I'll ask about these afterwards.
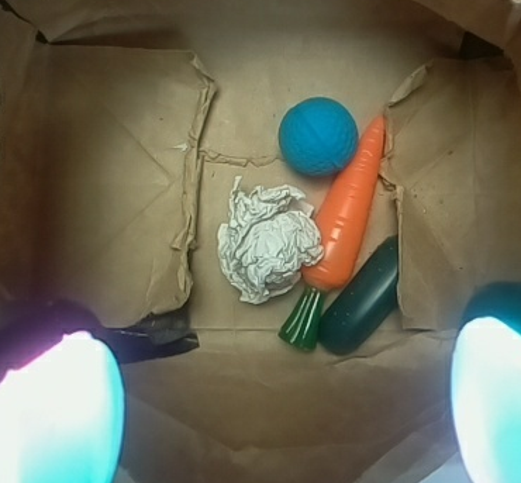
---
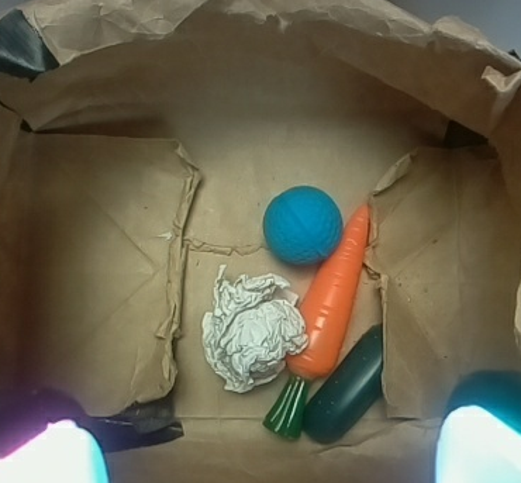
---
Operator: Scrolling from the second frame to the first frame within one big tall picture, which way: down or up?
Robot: Down.
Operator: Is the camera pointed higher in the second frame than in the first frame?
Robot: Yes.
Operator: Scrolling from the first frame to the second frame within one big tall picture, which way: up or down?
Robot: Up.
